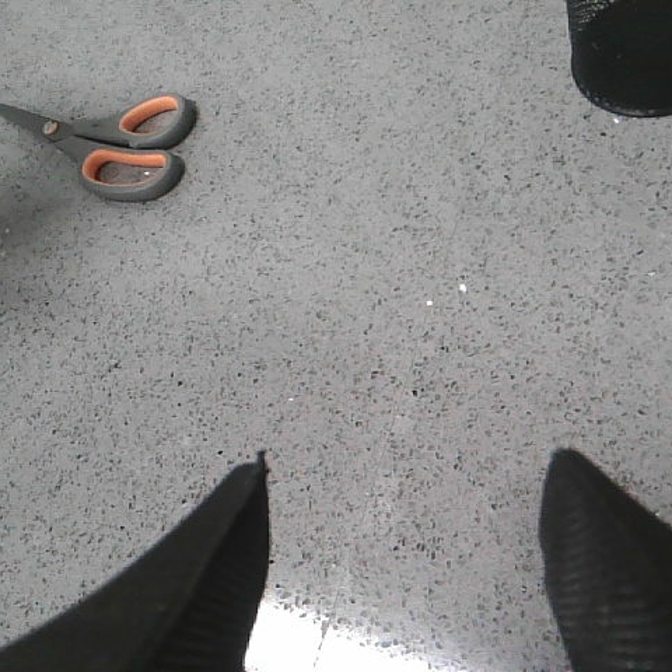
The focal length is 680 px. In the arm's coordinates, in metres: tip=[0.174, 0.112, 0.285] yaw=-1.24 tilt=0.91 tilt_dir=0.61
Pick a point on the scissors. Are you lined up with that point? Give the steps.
Scissors: pixel (139, 174)
Going straight down, the gripper lands at: (566, 603)
Gap right in the picture ≈ -0.224 m
Gap up in the picture ≈ 0.262 m
Picture right, in the arm's axes = (cos(yaw), sin(yaw)) = (cos(-1.24), sin(-1.24)) = (0.325, -0.946)
Picture up, in the arm's axes = (-sin(yaw), cos(yaw)) = (0.946, 0.325)
Move = gap right × picture right + gap up × picture up = -0.224 × (0.325, -0.946) + 0.262 × (0.946, 0.325) = (0.175, 0.297) m
New position = tip + move = (0.174, 0.112) + (0.175, 0.297) = (0.349, 0.409) m
Length of the move = √(0.175² + 0.297²) = 0.345 m
Lined up (within 0.02 m)? 0.345 ≥ 0.02, so no
